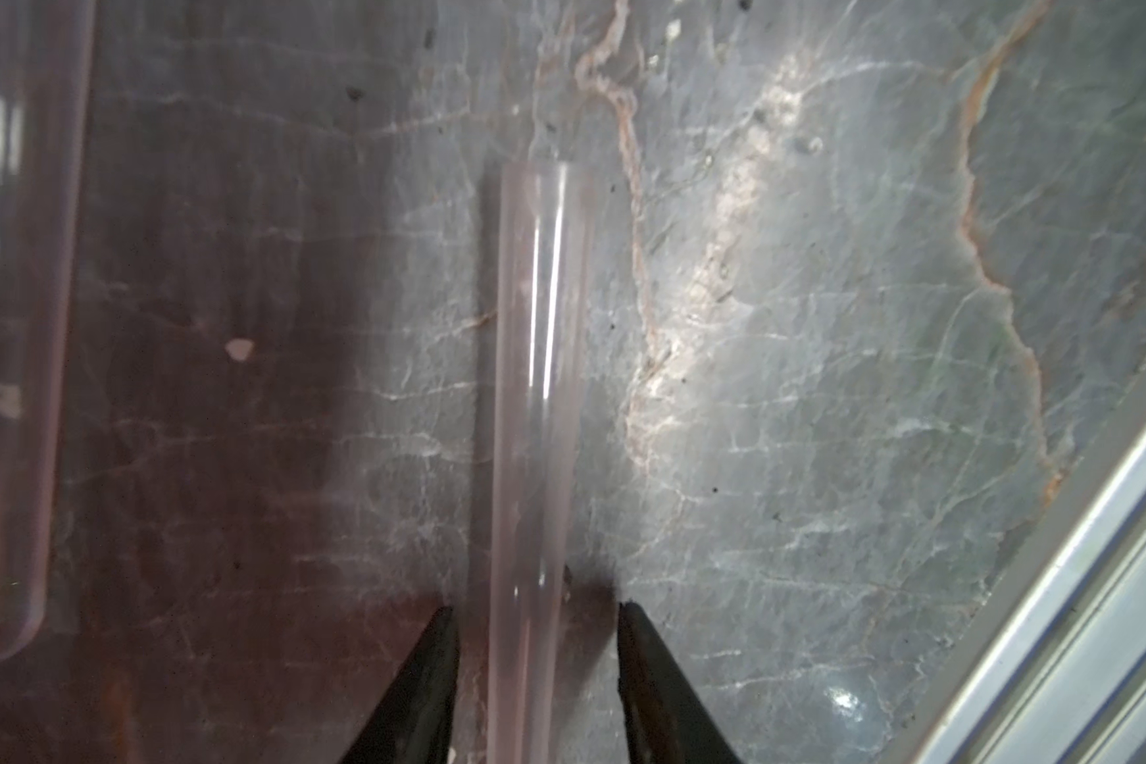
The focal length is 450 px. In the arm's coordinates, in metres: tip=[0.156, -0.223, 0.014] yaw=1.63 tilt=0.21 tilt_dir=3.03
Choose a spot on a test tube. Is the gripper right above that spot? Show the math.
Test tube: at (18, 38)
Going straight down, the gripper lands at: (539, 611)
Gap right in the picture ≈ -0.081 m
Gap up in the picture ≈ 0.105 m
Picture right, in the arm's axes = (cos(yaw), sin(yaw)) = (cos(1.63), sin(1.63)) = (-0.059, 0.998)
Picture up, in the arm's axes = (-sin(yaw), cos(yaw)) = (-0.998, -0.059)
Move = gap right × picture right + gap up × picture up = -0.081 × (-0.059, 0.998) + 0.105 × (-0.998, -0.059) = (-0.100, -0.087) m
New position = tip + move = (0.156, -0.223) + (-0.100, -0.087) = (0.056, -0.310) m
Length of the move = √((-0.100)² + (-0.087)²) = 0.133 m
Lined up (within 0.02 m)? 0.133 ≥ 0.02, so no
